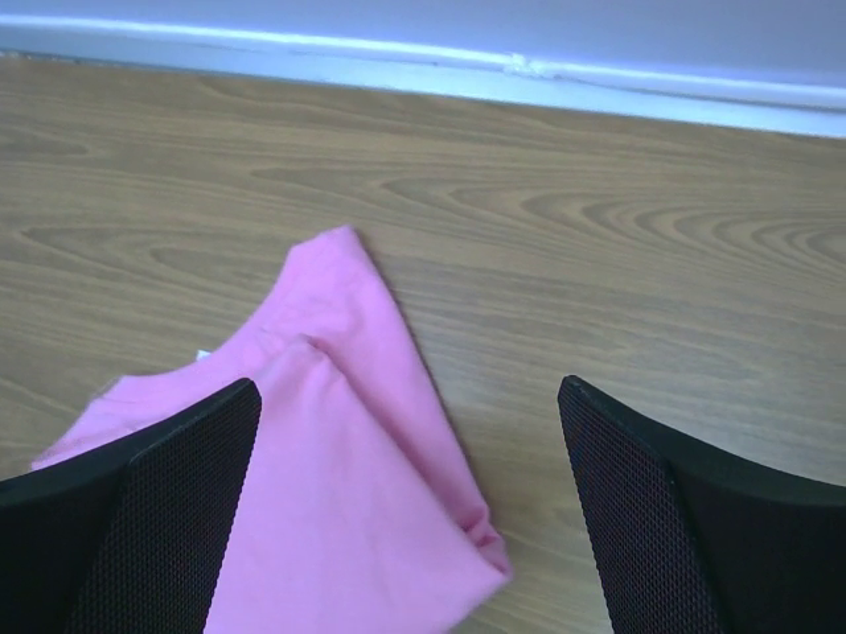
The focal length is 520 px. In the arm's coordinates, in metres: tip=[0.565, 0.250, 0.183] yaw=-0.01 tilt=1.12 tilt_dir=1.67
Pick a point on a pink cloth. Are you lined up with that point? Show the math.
Pink cloth: pixel (362, 531)
Where the gripper would land, going straight down: (476, 415)
Error right in the picture ≈ -0.054 m
Error up in the picture ≈ -0.059 m
Picture right, in the arm's axes = (cos(yaw), sin(yaw)) = (cos(-0.01), sin(-0.01)) = (1.000, -0.010)
Picture up, in the arm's axes = (-sin(yaw), cos(yaw)) = (0.010, 1.000)
Move = error right × picture right + error up × picture up = -0.054 × (1.000, -0.010) + (-0.059) × (0.010, 1.000) = (-0.055, -0.058) m
New position = tip + move = (0.565, 0.250) + (-0.055, -0.058) = (0.510, 0.192) m
Distance to move = √((-0.055)² + (-0.058)²) = 0.080 m
Lined up (within 0.02 m)? 0.080 ≥ 0.02, so no
